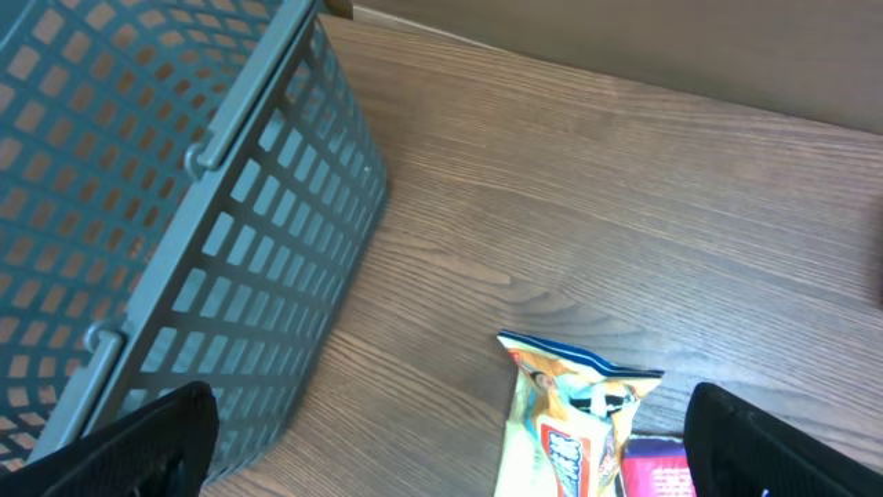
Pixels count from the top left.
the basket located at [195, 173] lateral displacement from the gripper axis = left by 12.4cm
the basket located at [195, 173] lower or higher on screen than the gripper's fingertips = higher
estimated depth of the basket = 22.5cm
